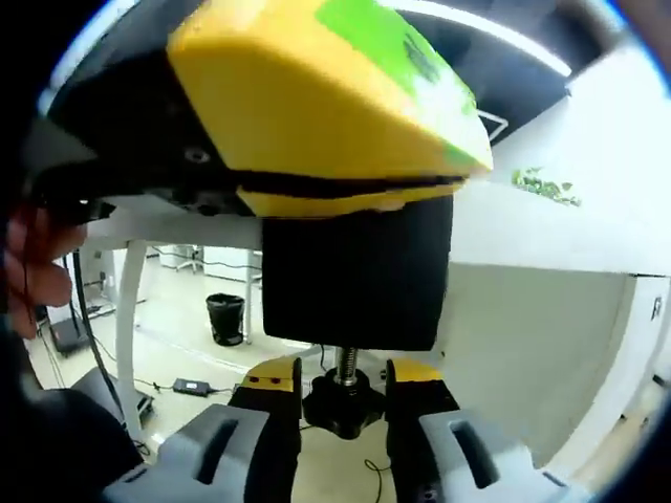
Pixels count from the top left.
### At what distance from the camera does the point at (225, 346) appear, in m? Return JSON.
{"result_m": 1.149}

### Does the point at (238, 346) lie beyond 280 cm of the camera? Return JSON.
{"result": false}

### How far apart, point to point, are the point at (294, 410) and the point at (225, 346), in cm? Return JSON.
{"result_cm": 141.8}

